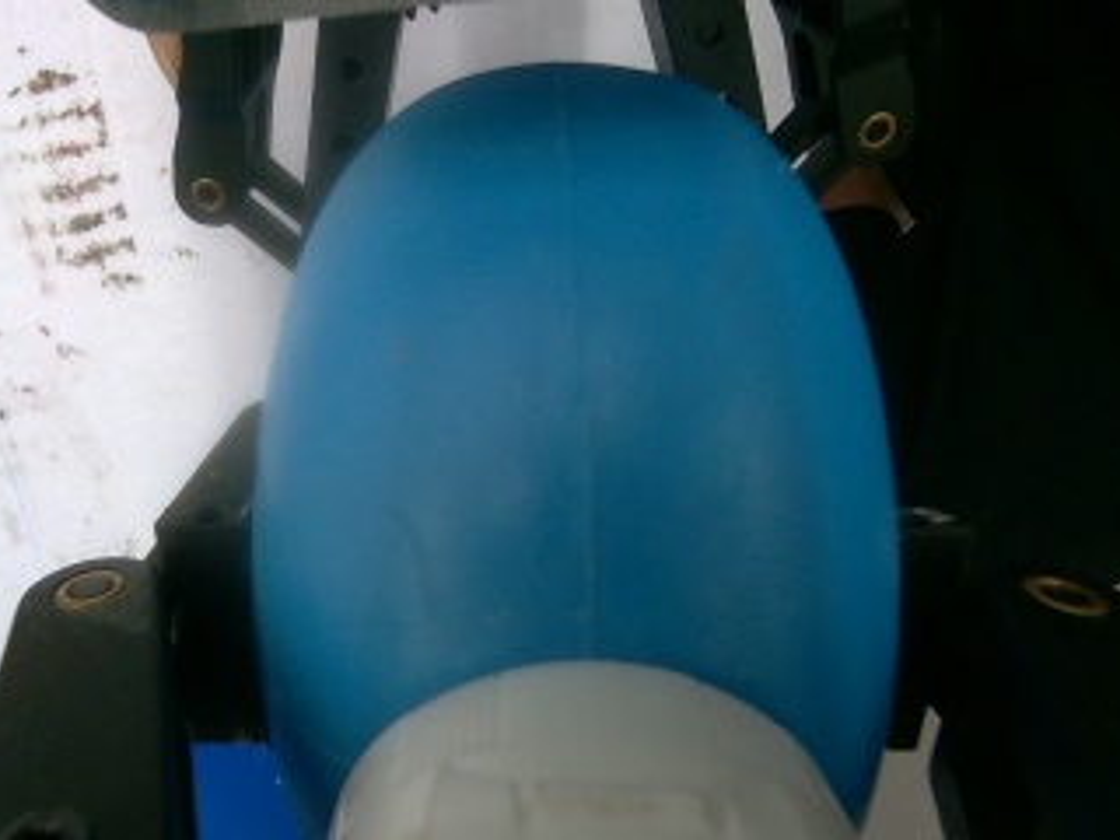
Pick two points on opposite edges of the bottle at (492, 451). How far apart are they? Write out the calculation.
True span: about 6.0 cm
Edges: (260, 451), (887, 451)
Span in pixels = 887 - 260 = 627 px
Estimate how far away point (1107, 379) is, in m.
0.34
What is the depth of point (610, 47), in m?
0.23
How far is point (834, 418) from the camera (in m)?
0.07
